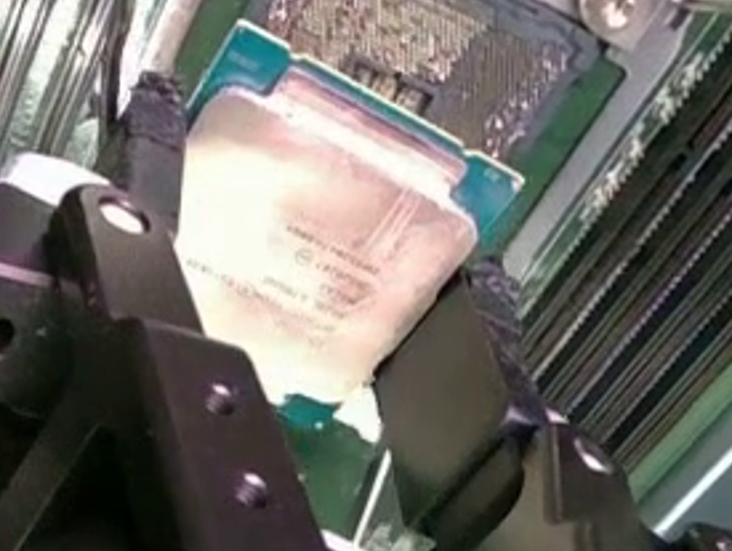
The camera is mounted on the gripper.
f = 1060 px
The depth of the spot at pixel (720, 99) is 17.5 cm.
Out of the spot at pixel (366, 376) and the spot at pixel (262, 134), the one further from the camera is the spot at pixel (366, 376).
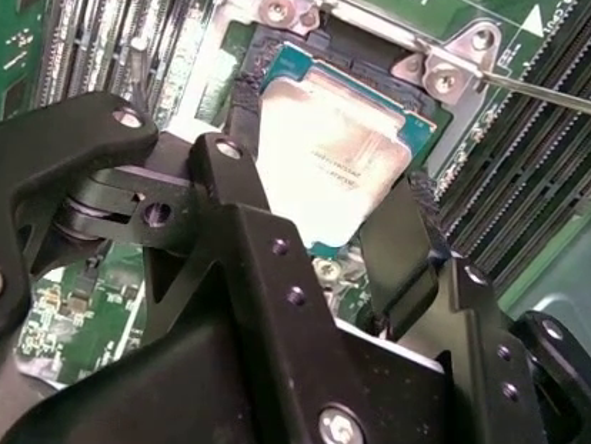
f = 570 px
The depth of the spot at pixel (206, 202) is 9.9 cm.
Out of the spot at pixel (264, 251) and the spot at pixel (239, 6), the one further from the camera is the spot at pixel (239, 6).
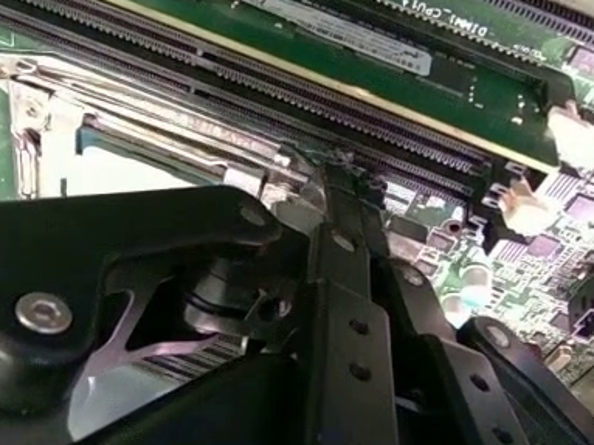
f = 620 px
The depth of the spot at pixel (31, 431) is 6.9 cm.
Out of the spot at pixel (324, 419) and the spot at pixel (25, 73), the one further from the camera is the spot at pixel (25, 73).
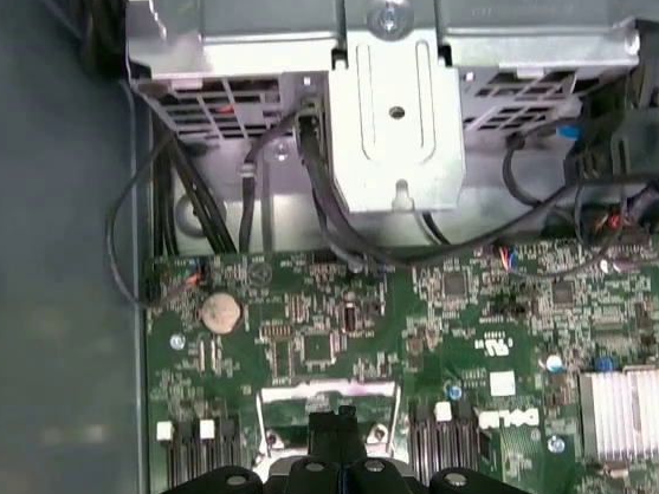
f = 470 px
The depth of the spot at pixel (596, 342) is 25.6 cm.
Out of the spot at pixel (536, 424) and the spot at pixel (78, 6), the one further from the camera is the spot at pixel (536, 424).
